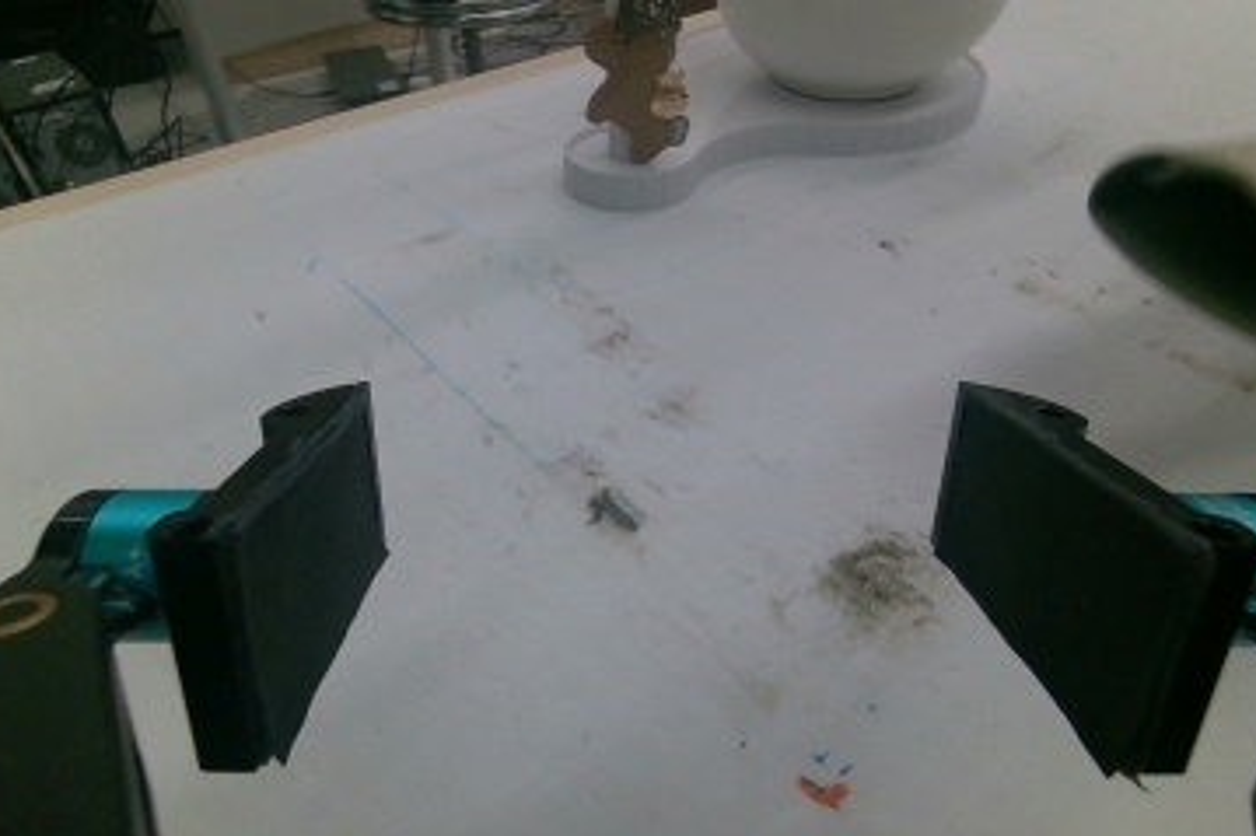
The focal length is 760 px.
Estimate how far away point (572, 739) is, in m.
0.15
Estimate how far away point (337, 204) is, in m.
0.32
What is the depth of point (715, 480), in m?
0.20
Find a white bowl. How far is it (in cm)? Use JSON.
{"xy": [841, 47], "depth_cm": 32.5}
